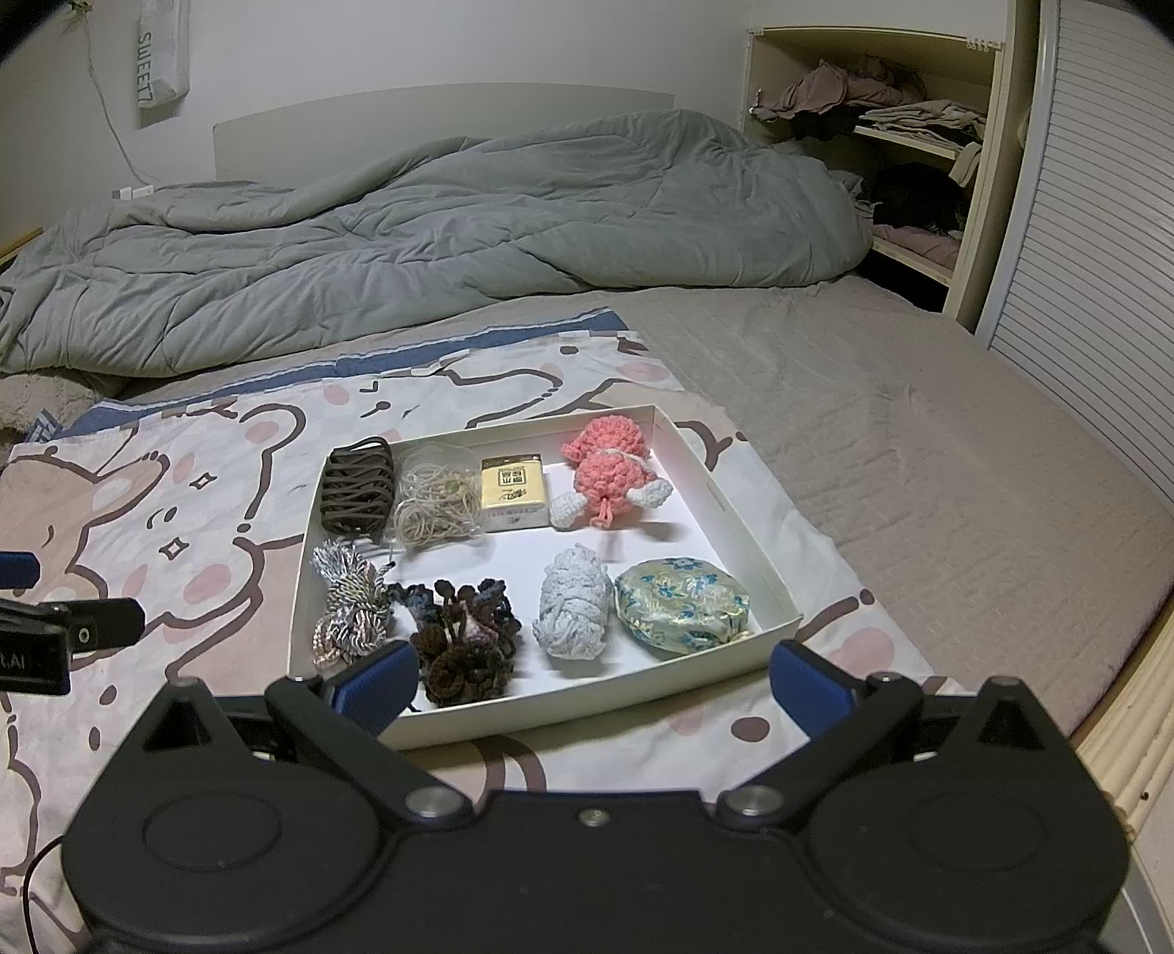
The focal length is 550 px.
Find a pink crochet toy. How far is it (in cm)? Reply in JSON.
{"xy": [609, 455], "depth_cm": 44.2}
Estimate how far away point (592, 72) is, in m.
1.052
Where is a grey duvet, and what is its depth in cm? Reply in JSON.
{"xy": [197, 276], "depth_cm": 68.0}
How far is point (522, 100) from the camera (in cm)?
104.0
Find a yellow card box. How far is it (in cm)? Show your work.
Location: (511, 485)
Endpoints: (482, 495), (545, 489)
Size in the image = √((545 - 482)² + (495 - 489)²) = 63 px
True size ≈ 5.2 cm
Depth = focal length · true size / size in the image = 550 · 5.2 / 63 = 45.4 cm
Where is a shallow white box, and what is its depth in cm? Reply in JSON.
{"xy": [646, 531], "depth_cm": 44.8}
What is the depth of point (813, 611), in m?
0.374
